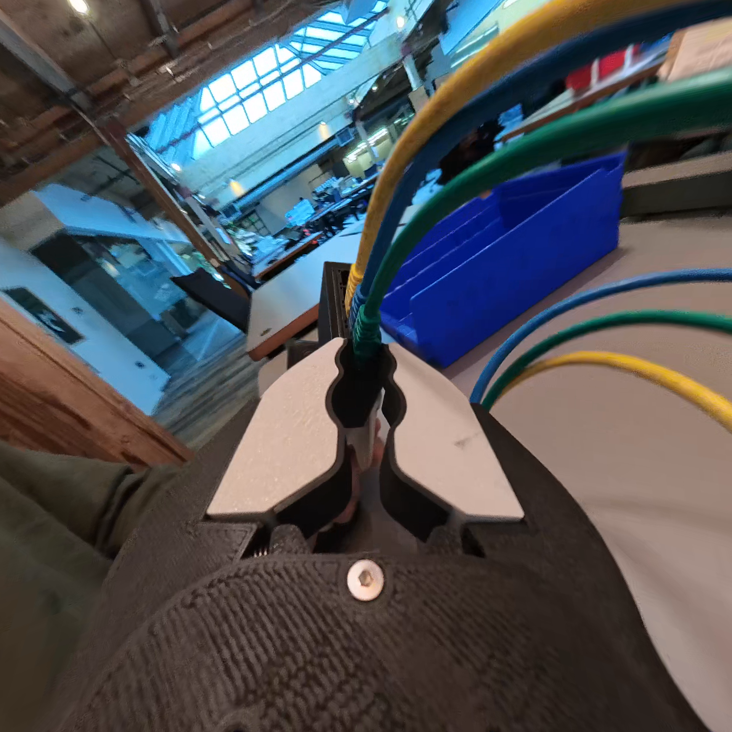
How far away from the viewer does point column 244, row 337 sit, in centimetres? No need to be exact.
463cm
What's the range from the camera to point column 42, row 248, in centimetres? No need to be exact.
411cm
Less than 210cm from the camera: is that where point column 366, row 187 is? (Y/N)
N
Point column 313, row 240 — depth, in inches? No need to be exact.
116in
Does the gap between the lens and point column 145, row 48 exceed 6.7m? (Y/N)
N
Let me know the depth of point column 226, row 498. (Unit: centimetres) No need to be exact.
7cm
